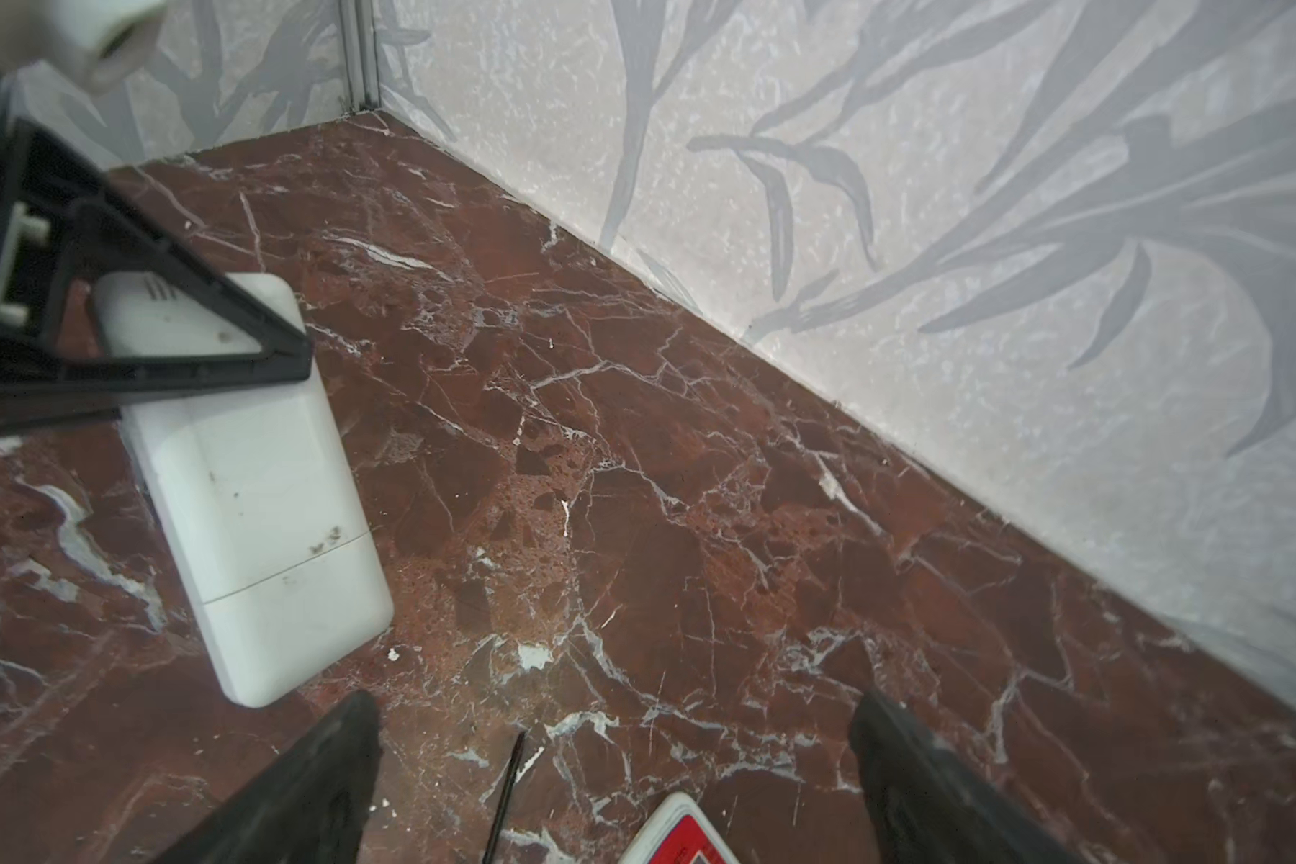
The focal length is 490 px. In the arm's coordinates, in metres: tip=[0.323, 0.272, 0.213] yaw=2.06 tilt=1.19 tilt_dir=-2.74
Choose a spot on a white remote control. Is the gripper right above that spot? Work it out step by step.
White remote control: at (258, 518)
Going straight down, the gripper lands at: (520, 823)
Error right in the image ≈ -0.102 m
Error up in the image ≈ 0.061 m
Image right, in the arm's axes = (cos(yaw), sin(yaw)) = (cos(2.06), sin(2.06)) = (-0.470, 0.883)
Image up, in the arm's axes = (-sin(yaw), cos(yaw)) = (-0.883, -0.470)
Move = error right × image right + error up × image up = -0.102 × (-0.470, 0.883) + 0.061 × (-0.883, -0.470) = (-0.006, -0.119) m
Target = tip + move = (0.323, 0.272) + (-0.006, -0.119) = (0.317, 0.153) m
Distance to move = √((-0.006)² + (-0.119)²) = 0.119 m
Lined up (within 0.02 m)? 0.119 ≥ 0.02, so no
